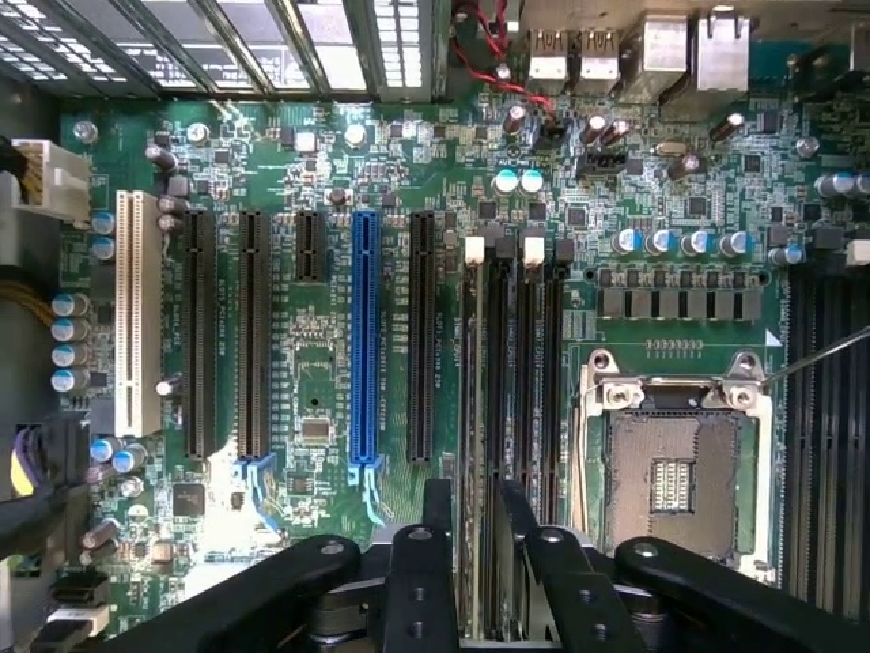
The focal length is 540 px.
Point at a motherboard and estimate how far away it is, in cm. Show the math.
Pixel: (351, 302)
Endpoints: (56, 387), (786, 327)
Apparent size = √((786 − 56)² + (387 − 327)²) = 732 px
Real size ≈ 27.2 cm
Distance = focal length × real size / apparent size = 540 × 27.2 / 732 = 20.1 cm
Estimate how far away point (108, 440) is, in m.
0.193
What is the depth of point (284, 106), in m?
0.199
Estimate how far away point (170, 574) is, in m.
0.201
